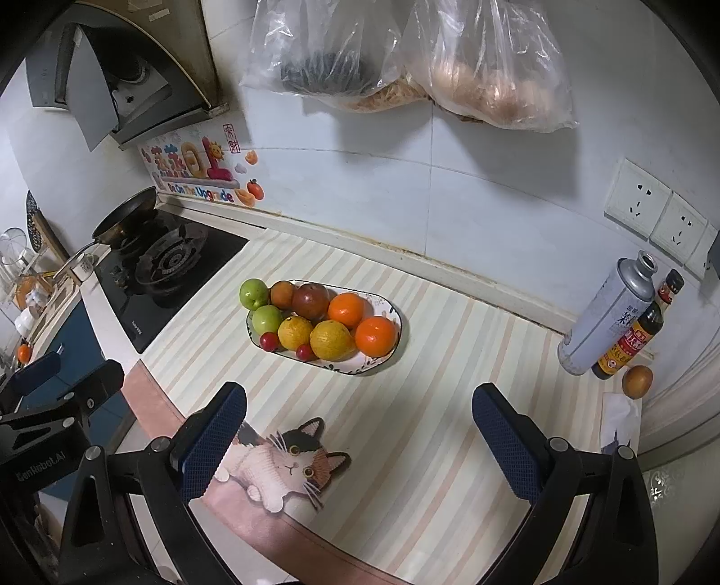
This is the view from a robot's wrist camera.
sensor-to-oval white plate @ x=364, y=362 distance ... 41.2 cm
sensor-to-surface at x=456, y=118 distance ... 27.8 cm
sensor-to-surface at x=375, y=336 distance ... 38.7 cm
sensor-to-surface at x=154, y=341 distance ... 48.3 cm
